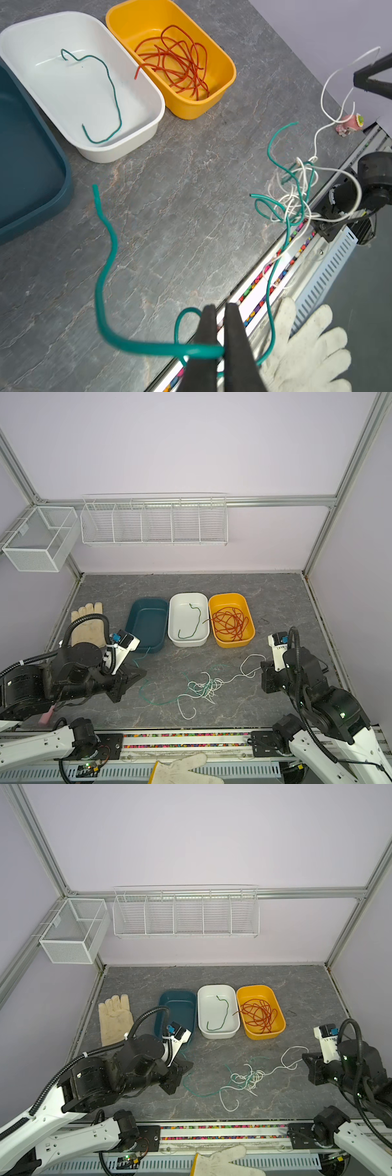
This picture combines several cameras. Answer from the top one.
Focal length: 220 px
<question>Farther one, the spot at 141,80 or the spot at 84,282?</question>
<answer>Of the spot at 141,80 and the spot at 84,282, the camera is farther from the spot at 141,80.</answer>
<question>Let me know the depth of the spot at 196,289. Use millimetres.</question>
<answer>From the lens, the spot at 196,289 is about 358 mm away.</answer>
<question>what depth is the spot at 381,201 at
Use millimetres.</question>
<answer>Seen from the camera, the spot at 381,201 lies at a depth of 348 mm.</answer>
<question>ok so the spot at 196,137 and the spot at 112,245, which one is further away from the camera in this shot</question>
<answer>Between the spot at 196,137 and the spot at 112,245, the object deeper in the scene is the spot at 196,137.</answer>
